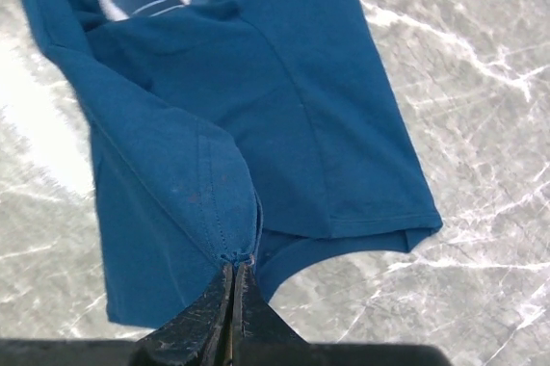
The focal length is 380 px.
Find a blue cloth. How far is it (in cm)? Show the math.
Position in the image: (251, 141)
Edge pixels: (94, 163), (388, 83)
Size in the image = √((388 - 94)² + (163 - 83)²) = 305 px
Actual size ≈ 25.3 cm
Depth = focal length · actual size / size in the image = 380 · 25.3 / 305 = 31.5 cm
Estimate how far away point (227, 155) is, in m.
0.196
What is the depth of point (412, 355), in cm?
3.3
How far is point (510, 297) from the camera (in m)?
0.354
